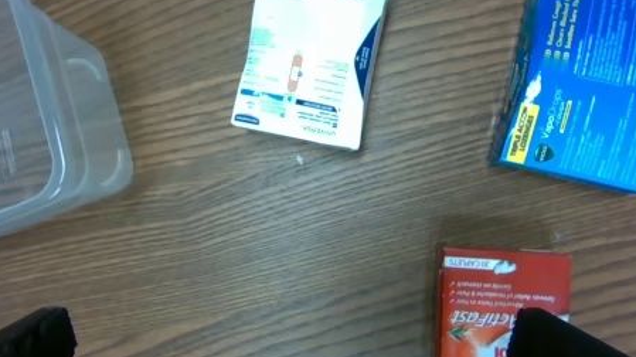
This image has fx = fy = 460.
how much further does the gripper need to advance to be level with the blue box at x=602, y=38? 19.6 cm
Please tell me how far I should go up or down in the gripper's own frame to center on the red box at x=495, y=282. 9.9 cm down
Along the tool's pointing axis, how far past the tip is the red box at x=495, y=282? 14.0 cm
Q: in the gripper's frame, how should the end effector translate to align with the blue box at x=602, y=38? 18.0 cm to the right; 2.9 cm up
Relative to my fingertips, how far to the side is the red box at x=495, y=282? 12.0 cm to the right
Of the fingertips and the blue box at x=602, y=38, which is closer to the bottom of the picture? the fingertips
